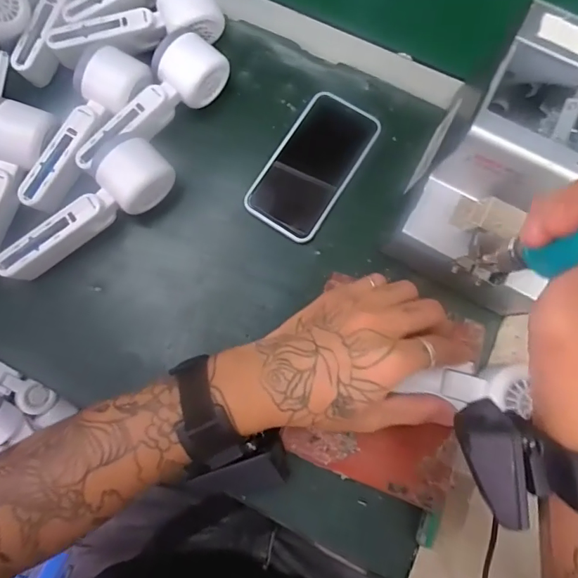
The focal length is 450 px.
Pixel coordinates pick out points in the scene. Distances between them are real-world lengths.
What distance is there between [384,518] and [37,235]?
36.4 centimetres

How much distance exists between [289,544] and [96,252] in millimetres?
369

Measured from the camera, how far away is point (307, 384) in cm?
30.4

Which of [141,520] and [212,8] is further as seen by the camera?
[141,520]

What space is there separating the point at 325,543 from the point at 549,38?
0.410m

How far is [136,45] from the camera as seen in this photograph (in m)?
0.401

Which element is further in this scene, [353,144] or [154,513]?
[154,513]

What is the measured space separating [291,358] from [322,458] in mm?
97

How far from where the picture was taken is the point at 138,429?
0.307m

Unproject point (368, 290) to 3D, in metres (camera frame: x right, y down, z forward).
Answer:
(0.057, -0.002, 0.338)

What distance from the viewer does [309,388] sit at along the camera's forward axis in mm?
304

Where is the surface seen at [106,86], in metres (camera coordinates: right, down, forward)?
(-0.173, -0.192, 0.393)

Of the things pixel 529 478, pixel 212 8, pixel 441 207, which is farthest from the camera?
pixel 212 8

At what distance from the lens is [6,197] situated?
36.8 cm

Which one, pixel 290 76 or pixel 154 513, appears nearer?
pixel 290 76

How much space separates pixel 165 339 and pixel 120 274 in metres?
0.072

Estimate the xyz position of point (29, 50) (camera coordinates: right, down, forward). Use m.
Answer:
(-0.245, -0.225, 0.383)

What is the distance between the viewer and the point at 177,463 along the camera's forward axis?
1.029ft

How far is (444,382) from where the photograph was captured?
1.174 feet

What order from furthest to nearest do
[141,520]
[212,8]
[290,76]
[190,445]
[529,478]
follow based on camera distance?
[141,520] → [290,76] → [212,8] → [190,445] → [529,478]

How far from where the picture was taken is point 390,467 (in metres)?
0.364

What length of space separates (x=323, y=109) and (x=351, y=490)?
340 mm

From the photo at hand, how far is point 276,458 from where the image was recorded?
33.1 centimetres
